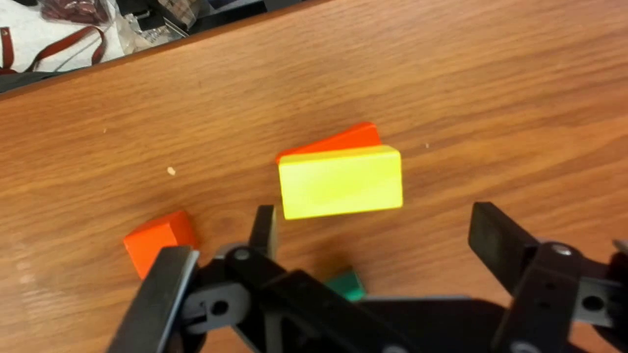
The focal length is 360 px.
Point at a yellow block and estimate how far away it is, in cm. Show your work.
Location: (341, 182)
Edge pixels: (281, 188), (400, 175)
Size in the image = √((400 - 281)² + (188 - 175)²) = 120 px
Physical size ≈ 6.0 cm
Depth = focal length · physical size / size in the image = 360 · 6.0 / 120 = 18.0 cm
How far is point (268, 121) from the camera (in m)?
0.23
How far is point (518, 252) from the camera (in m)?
0.13
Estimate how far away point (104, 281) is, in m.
0.25
